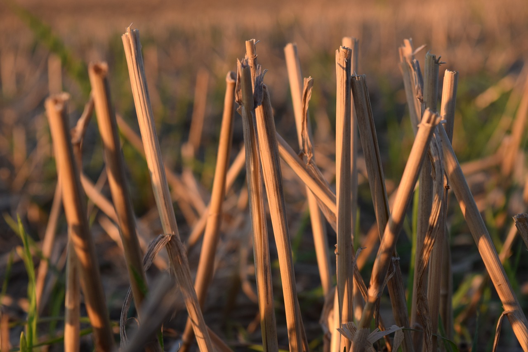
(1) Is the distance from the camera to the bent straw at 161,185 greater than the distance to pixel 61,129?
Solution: Yes.
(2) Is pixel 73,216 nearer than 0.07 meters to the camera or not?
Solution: No.
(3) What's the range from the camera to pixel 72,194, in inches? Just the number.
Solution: 6.2
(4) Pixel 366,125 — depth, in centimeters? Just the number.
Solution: 16.7
